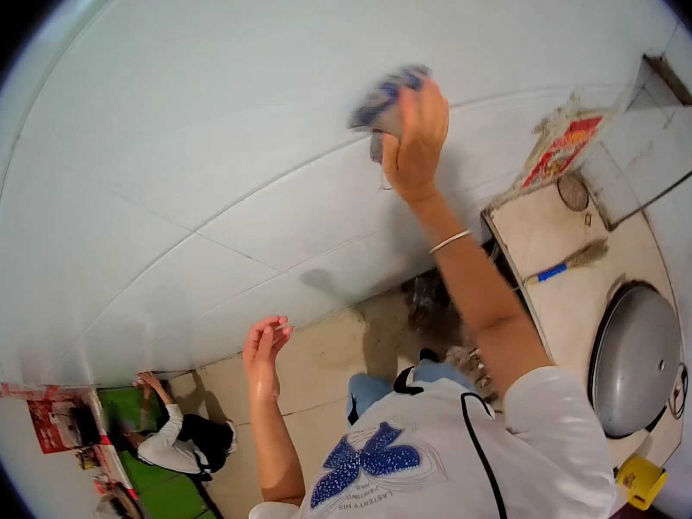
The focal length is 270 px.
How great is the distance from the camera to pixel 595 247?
2.002 ft

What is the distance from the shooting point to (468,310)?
1.037 ft

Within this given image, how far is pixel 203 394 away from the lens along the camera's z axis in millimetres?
1610

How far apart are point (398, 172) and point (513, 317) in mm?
235

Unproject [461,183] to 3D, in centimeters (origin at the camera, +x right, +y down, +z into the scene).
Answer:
(24.9, -17.0, 53.0)

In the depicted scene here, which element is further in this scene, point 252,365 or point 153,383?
point 153,383

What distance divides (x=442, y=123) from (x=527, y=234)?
2.034ft

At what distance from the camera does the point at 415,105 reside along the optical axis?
0.767 feet

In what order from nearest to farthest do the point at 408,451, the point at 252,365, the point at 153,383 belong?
the point at 408,451 < the point at 252,365 < the point at 153,383

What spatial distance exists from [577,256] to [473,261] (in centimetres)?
66.2

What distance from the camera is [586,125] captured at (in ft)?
1.26

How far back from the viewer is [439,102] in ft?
0.83

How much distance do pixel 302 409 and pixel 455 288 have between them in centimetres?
153.4

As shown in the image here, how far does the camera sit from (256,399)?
1.115ft

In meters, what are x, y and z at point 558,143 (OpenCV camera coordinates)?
(0.506, -0.295, 0.447)

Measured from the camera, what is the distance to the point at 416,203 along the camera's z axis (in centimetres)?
33.4

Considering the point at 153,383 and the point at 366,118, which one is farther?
the point at 153,383

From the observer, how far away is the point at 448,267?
1.090 ft

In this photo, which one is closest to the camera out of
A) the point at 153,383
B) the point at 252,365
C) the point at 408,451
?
the point at 408,451

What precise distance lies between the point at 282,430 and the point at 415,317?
1.14m

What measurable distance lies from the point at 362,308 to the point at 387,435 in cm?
120.4

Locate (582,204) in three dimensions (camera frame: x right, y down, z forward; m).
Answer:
(0.832, -0.214, 0.654)
